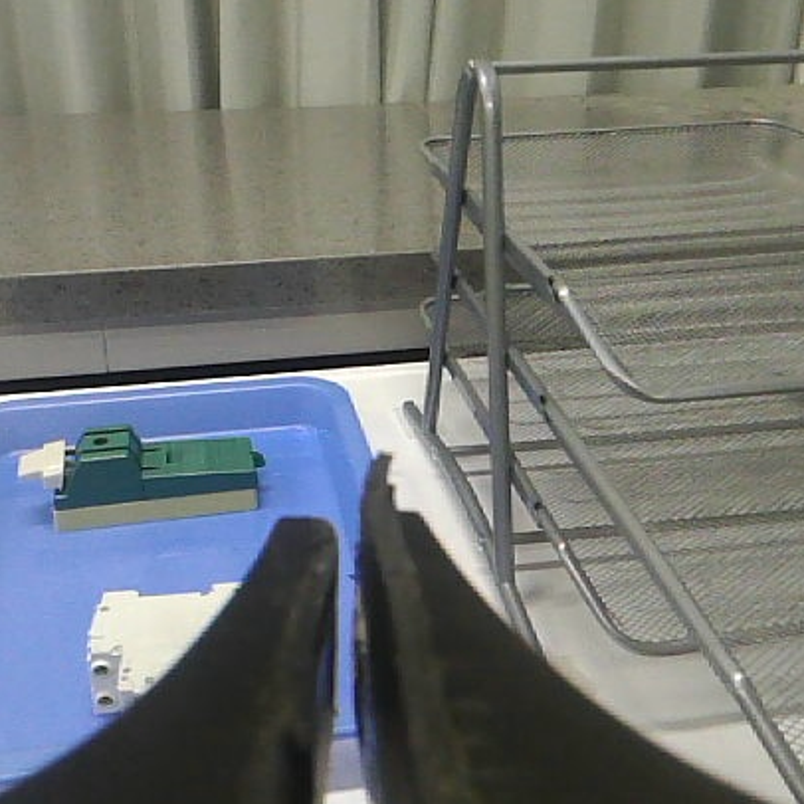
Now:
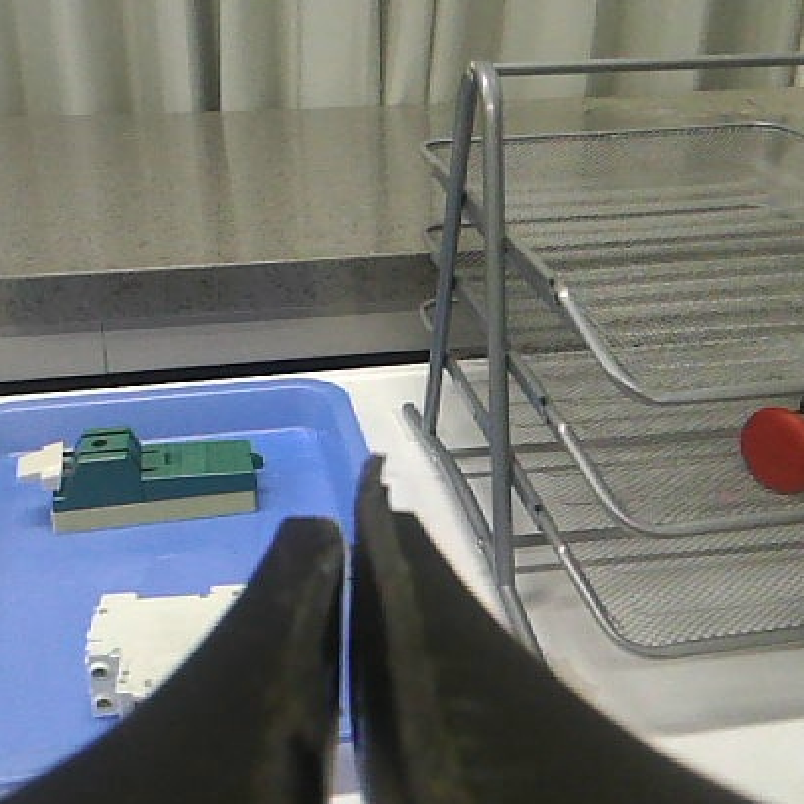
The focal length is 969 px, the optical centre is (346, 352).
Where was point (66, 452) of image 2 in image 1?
[67, 450]
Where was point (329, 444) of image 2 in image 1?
[330, 442]
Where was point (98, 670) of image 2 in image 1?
[99, 667]
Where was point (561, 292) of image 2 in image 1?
[560, 290]
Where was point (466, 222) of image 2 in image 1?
[465, 220]
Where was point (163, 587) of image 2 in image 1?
[164, 584]
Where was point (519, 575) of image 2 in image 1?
[519, 572]
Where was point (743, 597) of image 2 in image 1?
[743, 593]
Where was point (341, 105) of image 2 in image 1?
[341, 104]
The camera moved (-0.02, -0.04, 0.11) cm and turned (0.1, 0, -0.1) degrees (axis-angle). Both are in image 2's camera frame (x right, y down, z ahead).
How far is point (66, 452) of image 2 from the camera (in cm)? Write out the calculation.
Same point in image 1: (67, 450)
Lens distortion: small
With the camera's turn undone = (67, 450) rotated by (-0.1, 0, 0.1) degrees = (67, 451)
Parallax in x = 67 - 66 = 1 px, too small to triangulate
Depth by eye ≈ 57.6 cm
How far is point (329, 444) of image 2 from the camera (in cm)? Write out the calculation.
Same point in image 1: (330, 442)
Lens distortion: small
With the camera's turn undone = (330, 442) rotated by (-0.1, 0, 0.1) degrees = (330, 444)
Parallax in x = 330 - 329 = 1 px, too small to triangulate
Depth by eye ≈ 64.3 cm
